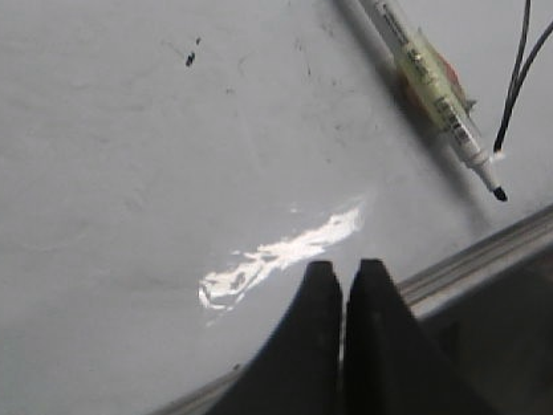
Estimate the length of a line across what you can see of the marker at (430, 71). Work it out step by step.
Real size ≈ 2.0 cm
Opposite edges: (409, 84), (445, 63)
Size in the image = √((445 − 409)² + (84 − 63)²) = 42 px
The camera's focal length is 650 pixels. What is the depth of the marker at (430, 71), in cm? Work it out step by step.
Depth = focal length × real size / size in the image = 650 × 2.0 / 42 = 31.0 cm
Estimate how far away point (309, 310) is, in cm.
9.1
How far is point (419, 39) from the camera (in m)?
0.302
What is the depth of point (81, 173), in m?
0.257
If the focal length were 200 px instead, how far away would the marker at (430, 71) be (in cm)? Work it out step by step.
Depth = focal length × real size / size in the image = 200 × 2.0 / 42 = 9.5 cm
